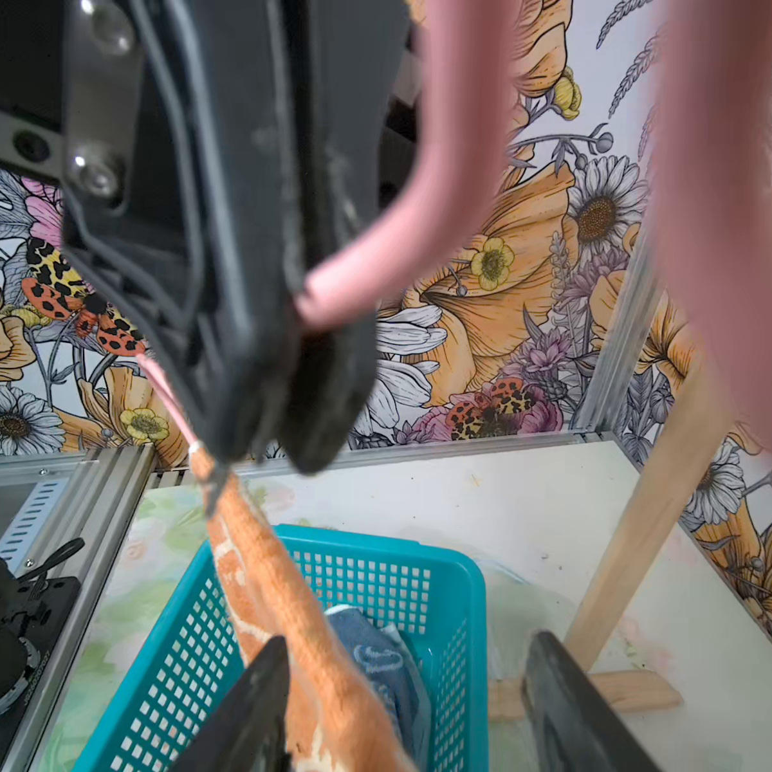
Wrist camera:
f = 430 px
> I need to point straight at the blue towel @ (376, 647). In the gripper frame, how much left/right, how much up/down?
left: 1.3 in, down: 11.0 in
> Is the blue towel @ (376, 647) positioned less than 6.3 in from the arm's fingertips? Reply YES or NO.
NO
